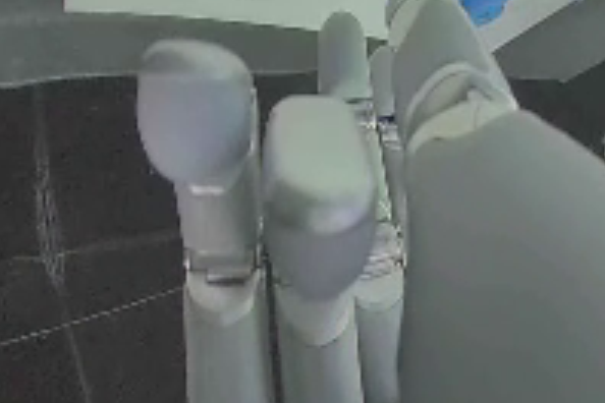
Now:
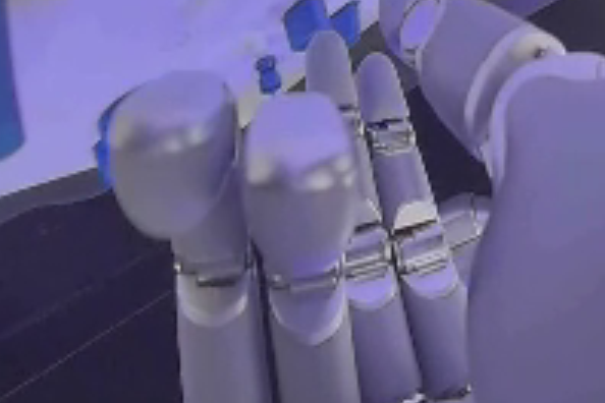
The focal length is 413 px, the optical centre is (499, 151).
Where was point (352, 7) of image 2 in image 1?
out of view
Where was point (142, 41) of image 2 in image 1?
out of view
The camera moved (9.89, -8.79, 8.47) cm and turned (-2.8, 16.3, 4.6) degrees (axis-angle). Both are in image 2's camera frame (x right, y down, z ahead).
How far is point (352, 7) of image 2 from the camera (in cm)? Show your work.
In image 1: out of view, so can't triangulate
Depth by eye ≈ 23.2 cm
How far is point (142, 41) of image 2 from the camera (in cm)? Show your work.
In image 1: out of view, so can't triangulate
Depth by eye ≈ 14.0 cm
